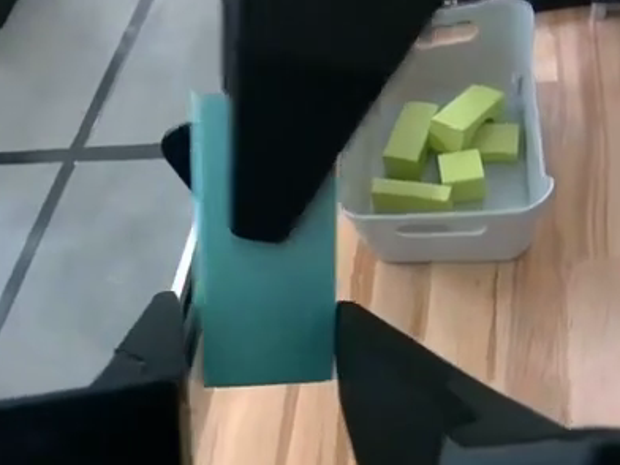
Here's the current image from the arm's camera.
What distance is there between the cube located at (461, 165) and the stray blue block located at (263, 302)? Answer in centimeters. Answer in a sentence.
As the crow flies, the cube located at (461, 165) to the stray blue block located at (263, 302) is 33.7 cm.
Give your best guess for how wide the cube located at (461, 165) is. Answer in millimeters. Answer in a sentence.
To grasp the cube located at (461, 165), the gripper must open about 30 mm.
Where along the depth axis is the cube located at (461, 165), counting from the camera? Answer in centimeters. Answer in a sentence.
Seen from the camera, the cube located at (461, 165) lies at a depth of 39.2 cm.
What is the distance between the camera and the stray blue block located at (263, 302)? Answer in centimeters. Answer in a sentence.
Looking through the camera, the stray blue block located at (263, 302) is about 10.1 cm away.
